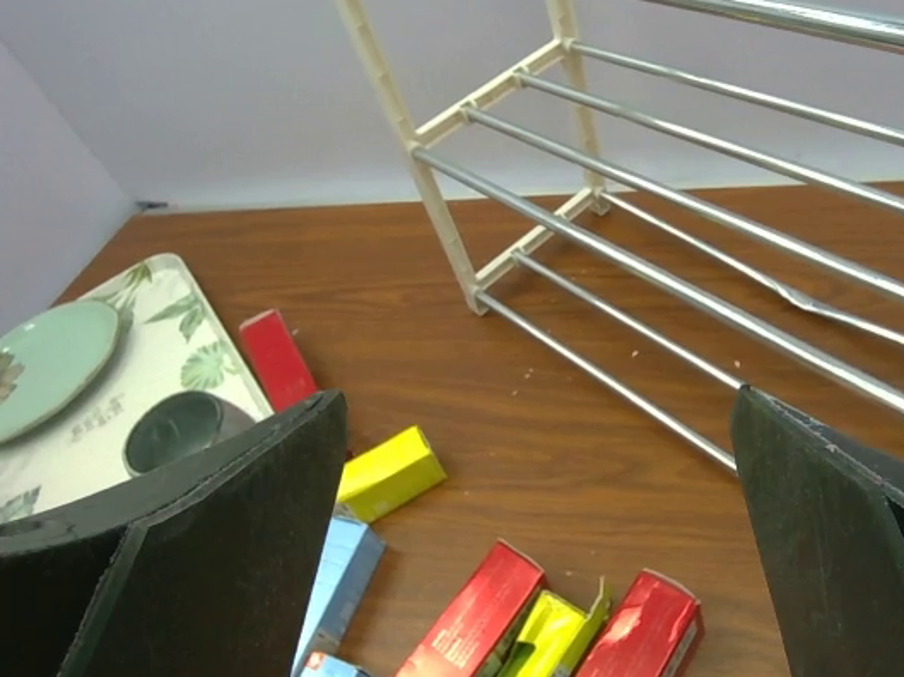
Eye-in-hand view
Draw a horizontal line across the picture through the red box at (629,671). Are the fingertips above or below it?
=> Above
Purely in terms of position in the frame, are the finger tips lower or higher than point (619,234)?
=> Lower
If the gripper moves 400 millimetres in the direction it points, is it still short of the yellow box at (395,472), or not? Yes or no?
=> No
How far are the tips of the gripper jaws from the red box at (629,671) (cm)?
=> 28.7
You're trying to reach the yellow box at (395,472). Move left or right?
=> left
